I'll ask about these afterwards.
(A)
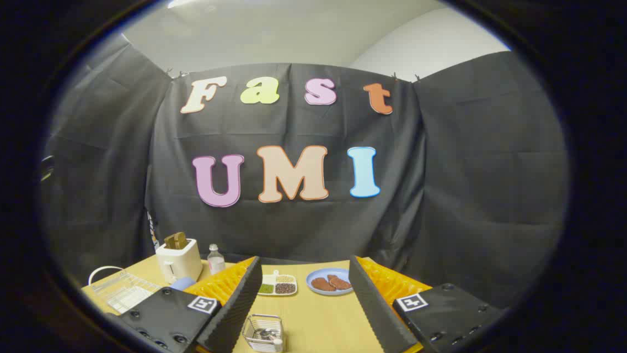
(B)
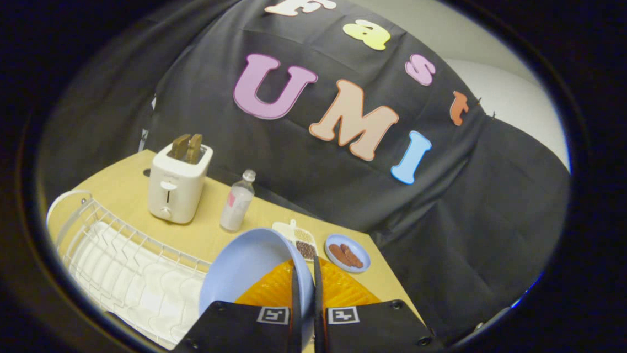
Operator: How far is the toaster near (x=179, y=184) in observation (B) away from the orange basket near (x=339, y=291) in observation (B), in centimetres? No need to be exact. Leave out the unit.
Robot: 39
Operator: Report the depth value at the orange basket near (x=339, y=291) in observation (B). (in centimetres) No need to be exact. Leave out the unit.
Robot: 8
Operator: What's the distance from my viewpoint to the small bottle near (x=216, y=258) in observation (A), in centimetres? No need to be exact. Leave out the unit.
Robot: 48
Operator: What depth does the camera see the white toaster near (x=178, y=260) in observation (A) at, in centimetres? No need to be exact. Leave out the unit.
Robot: 41
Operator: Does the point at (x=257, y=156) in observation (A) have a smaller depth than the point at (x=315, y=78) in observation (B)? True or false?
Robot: False.
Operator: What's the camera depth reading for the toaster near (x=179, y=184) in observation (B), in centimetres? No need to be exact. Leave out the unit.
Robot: 31
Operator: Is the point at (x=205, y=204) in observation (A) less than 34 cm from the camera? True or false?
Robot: False.
